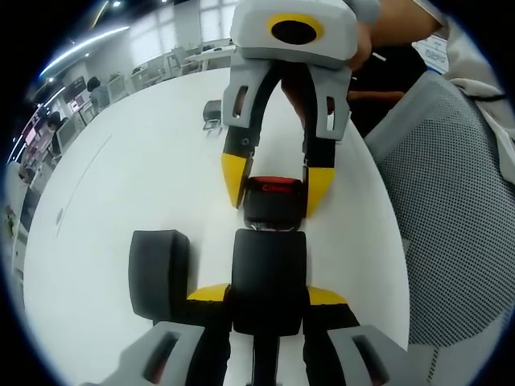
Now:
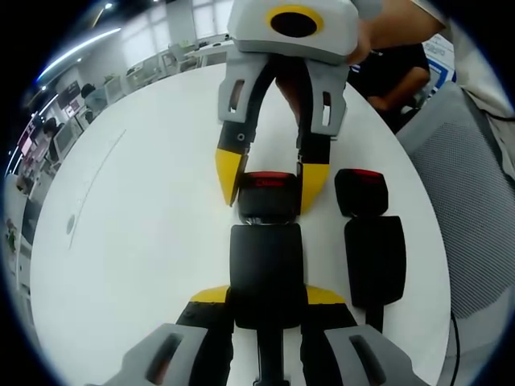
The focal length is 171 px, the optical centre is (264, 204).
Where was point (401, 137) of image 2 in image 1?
[370, 140]
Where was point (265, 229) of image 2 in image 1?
moved
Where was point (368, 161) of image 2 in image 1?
hidden
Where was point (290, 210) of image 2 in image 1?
moved
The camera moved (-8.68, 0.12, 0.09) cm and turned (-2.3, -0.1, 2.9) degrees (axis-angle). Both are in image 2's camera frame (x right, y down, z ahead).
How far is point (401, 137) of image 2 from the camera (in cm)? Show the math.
Same point in image 1: (370, 140)
Lens distortion: too large to triangulate
Depth ≈ 22.4 cm
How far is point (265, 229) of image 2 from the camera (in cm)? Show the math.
Same point in image 1: it moved, so can't triangulate
Depth ≈ 12.1 cm
